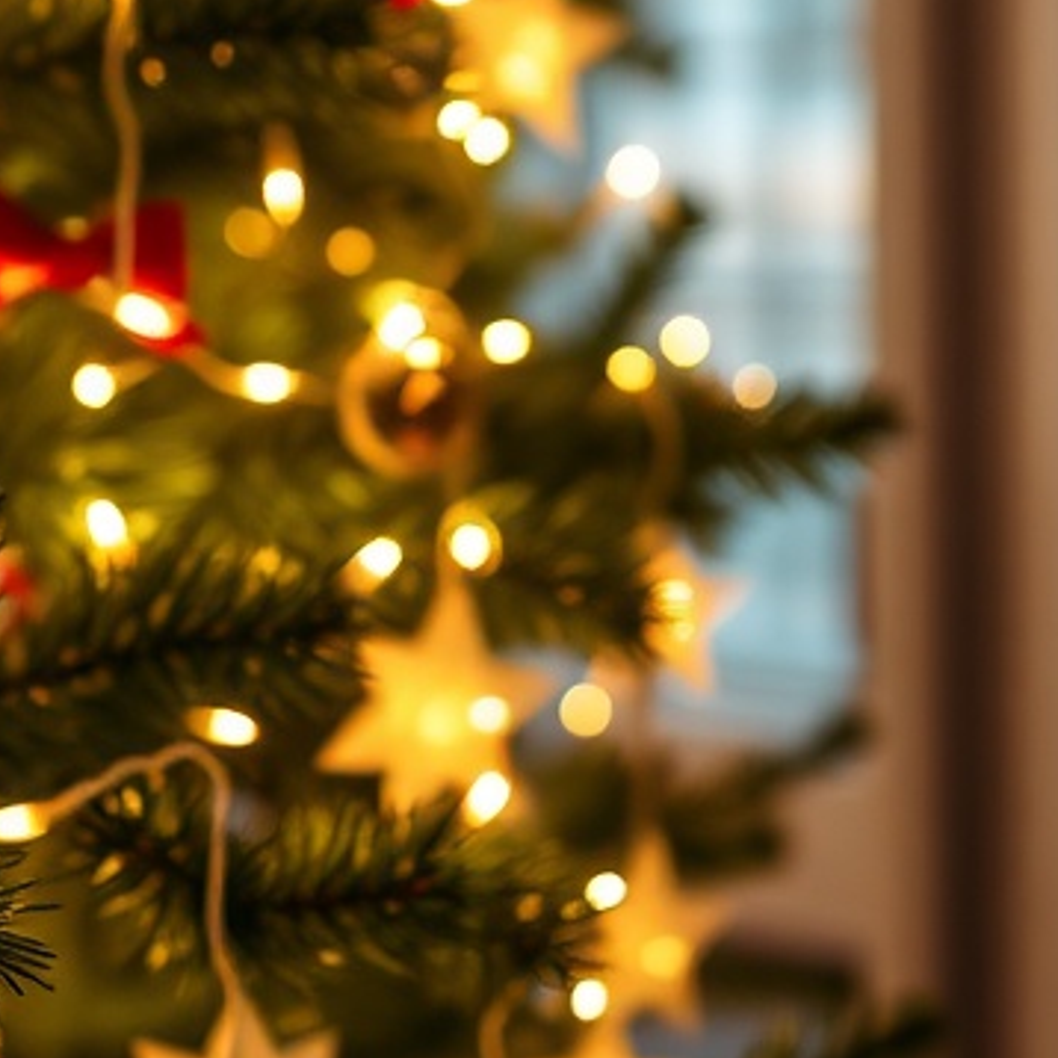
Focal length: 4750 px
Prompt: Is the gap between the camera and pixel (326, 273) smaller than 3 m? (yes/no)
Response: Yes.

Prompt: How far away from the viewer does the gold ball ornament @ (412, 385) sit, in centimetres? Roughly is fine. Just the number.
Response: 159

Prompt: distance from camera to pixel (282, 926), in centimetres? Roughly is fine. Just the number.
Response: 130

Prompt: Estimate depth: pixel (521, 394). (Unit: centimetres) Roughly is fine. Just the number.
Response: 170

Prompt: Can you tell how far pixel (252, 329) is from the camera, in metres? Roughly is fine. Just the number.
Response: 1.66

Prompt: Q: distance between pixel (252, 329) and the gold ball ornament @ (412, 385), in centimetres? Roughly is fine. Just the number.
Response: 9

